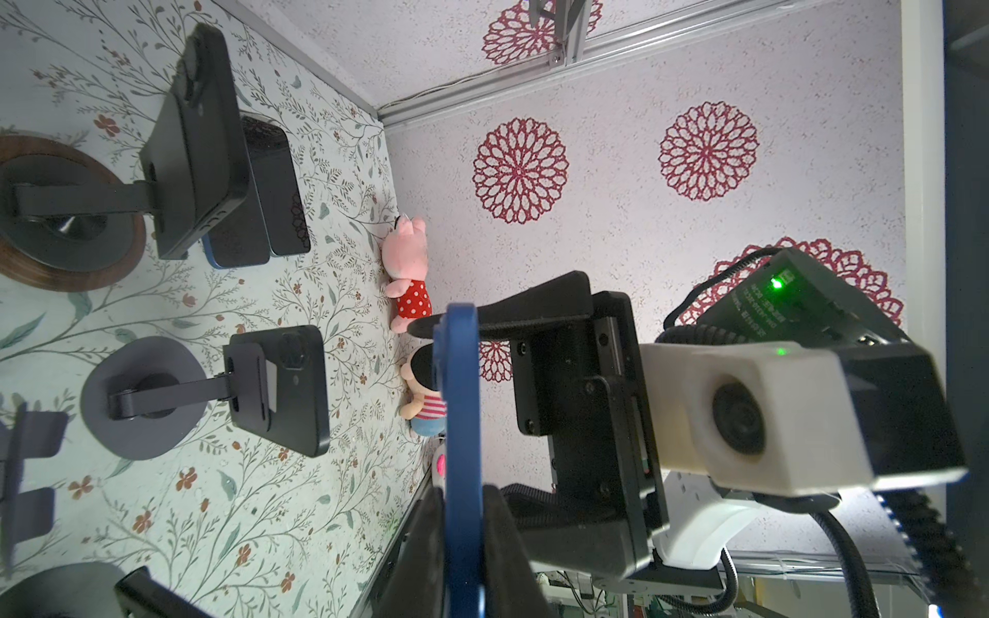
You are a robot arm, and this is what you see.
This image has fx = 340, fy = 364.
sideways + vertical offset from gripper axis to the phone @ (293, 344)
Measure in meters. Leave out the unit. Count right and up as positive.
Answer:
(-0.097, -0.021)
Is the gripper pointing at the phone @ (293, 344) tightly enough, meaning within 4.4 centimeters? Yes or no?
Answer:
no
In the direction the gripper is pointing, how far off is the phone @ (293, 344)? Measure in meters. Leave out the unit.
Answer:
0.111
